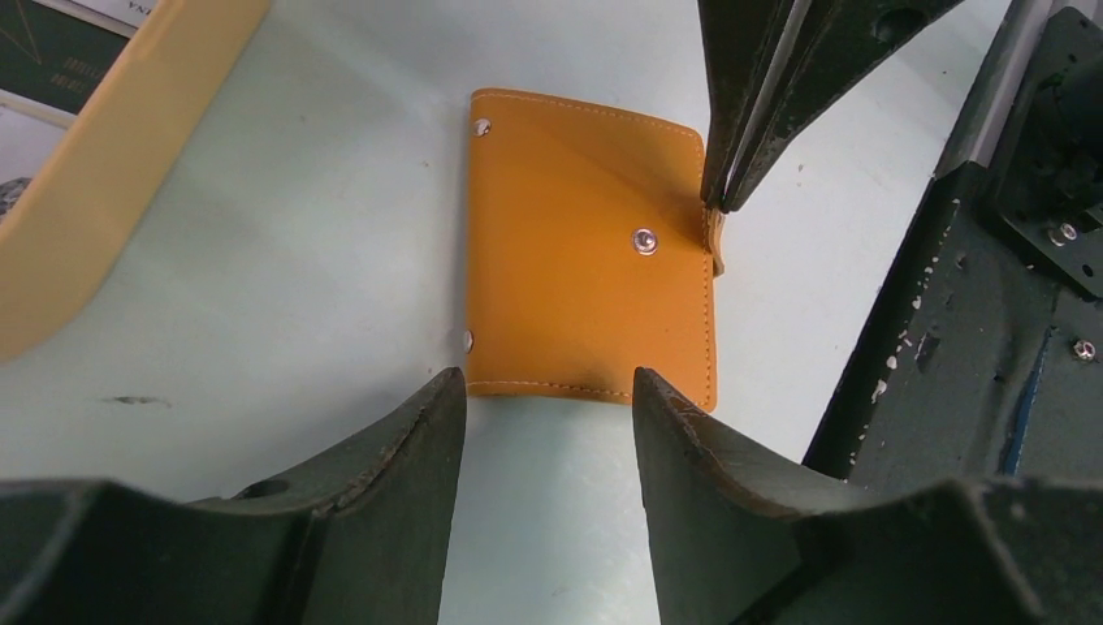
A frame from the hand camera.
Determine the distance from the card holder @ <587, 215> to the small metal stud @ <645, 241>.
A. 20 mm
B. 33 mm
-> A
How wide should I open the fingers to get around the card holder?
A. 160 mm
B. 53 mm
C. 76 mm
D. 110 mm
-> C
Checking: how far is the small metal stud @ <645, 241> from my camera right now?
A. 258 mm
B. 174 mm
C. 382 mm
D. 117 mm
-> B
